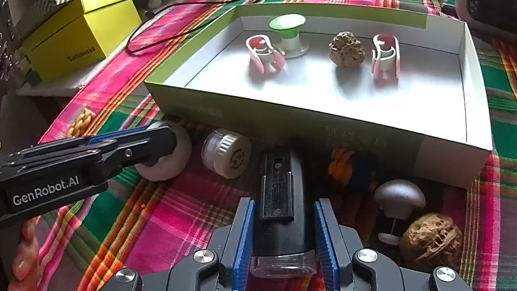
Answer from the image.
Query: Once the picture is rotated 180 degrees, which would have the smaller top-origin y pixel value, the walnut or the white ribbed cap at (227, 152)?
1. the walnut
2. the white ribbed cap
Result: 2.
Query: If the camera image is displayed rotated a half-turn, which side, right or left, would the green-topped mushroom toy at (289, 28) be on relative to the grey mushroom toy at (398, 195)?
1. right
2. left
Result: 1.
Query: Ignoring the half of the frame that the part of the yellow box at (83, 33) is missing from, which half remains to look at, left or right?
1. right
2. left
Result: 2.
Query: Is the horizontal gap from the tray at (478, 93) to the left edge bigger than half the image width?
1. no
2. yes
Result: 2.
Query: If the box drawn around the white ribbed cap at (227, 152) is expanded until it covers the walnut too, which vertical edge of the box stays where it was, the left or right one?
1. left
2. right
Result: 1.
